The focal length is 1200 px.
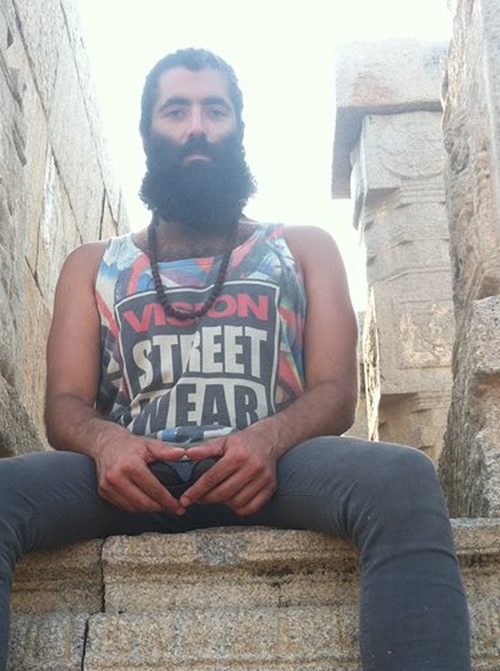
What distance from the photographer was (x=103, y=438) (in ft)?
8.21

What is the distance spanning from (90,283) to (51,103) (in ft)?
7.83

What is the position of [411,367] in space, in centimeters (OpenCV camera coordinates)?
(95, 19, 717)

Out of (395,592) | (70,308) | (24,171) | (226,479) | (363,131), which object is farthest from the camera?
(363,131)

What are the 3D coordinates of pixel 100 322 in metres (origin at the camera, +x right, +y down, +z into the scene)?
(-0.36, -0.03, 2.92)

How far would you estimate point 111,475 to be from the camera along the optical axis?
2.41 meters

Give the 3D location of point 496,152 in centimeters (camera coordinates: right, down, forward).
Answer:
(65, -48, 322)

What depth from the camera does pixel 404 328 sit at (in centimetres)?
741

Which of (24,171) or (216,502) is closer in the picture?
(216,502)

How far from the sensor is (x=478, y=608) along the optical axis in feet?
7.61

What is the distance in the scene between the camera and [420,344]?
726 cm

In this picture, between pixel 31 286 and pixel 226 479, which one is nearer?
pixel 226 479

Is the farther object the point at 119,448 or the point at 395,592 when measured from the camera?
the point at 119,448

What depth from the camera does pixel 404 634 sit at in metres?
2.01

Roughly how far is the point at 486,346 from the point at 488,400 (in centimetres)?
13

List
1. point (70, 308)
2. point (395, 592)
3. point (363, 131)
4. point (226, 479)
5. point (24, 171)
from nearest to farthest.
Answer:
point (395, 592) → point (226, 479) → point (70, 308) → point (24, 171) → point (363, 131)

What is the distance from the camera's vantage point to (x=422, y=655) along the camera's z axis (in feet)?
6.50

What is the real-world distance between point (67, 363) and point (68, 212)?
2.73m

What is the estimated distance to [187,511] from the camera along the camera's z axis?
2513mm

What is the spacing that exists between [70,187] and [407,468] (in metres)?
3.67

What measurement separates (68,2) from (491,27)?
2.89m

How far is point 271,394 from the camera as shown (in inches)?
108

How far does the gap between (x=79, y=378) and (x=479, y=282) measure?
1.16m
